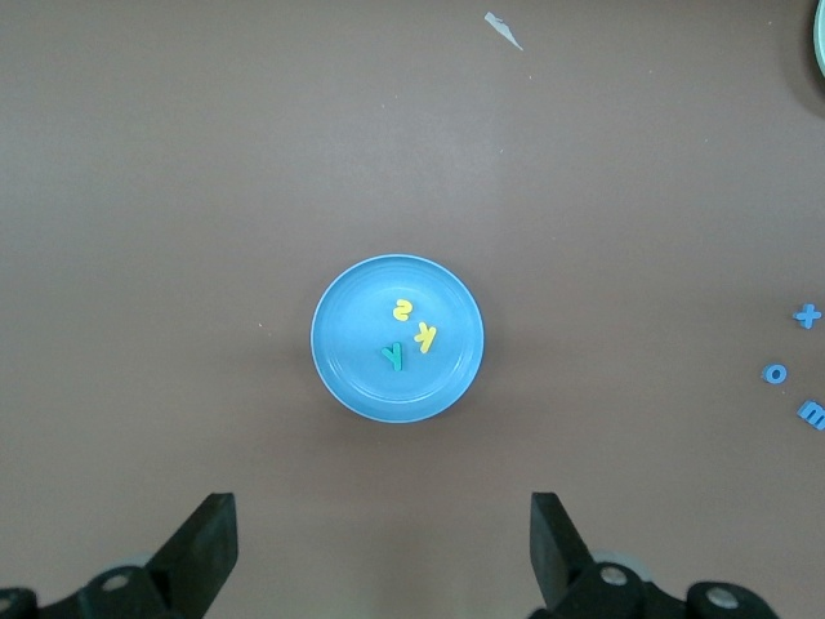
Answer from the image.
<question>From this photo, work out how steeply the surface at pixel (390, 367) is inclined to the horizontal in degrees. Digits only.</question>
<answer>5</answer>
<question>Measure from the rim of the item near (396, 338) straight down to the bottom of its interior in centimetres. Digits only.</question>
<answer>1.9</answer>
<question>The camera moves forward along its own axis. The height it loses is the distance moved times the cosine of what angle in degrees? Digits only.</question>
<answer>8</answer>
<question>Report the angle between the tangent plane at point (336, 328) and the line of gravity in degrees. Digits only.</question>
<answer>71</answer>
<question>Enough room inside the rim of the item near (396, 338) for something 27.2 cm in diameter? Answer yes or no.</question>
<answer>No</answer>
